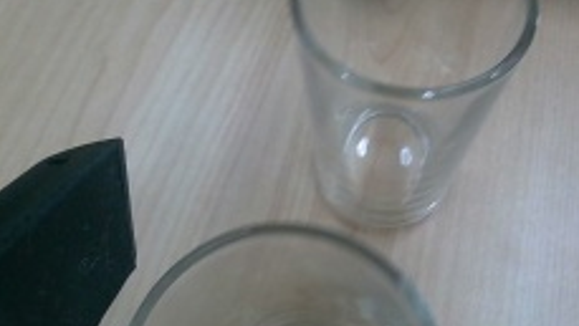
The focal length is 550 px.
**Question:** Depth to pixel <198, 122>, please.
**Answer:** The distance between the lens and pixel <198, 122> is 255mm.

**Question:** What's the as-the-crow-flies distance from pixel <221, 8> to pixel <1, 79>?
**Answer:** The straight-line distance between pixel <221, 8> and pixel <1, 79> is 111mm.

**Question:** What's the z-distance of pixel <190, 3> from the camera?
**Answer:** From where the picture was taken, pixel <190, 3> is about 284mm away.

